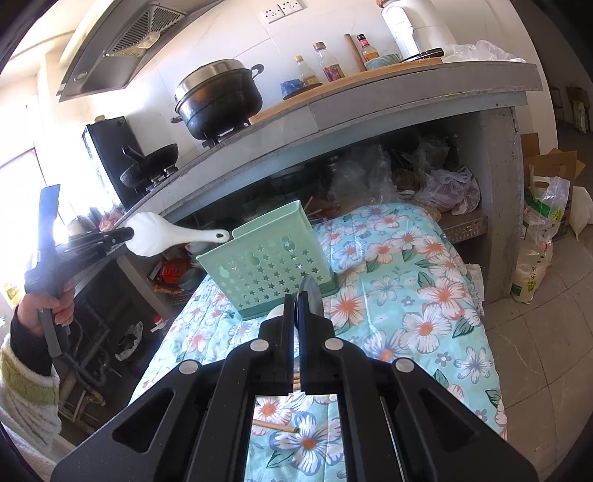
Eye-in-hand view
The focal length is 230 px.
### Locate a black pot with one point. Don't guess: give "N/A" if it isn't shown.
(x=219, y=100)

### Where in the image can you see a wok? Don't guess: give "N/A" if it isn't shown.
(x=148, y=171)

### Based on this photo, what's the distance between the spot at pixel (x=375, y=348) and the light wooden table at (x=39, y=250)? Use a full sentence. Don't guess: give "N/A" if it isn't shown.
N/A

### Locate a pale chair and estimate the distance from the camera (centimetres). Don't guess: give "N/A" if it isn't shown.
N/A

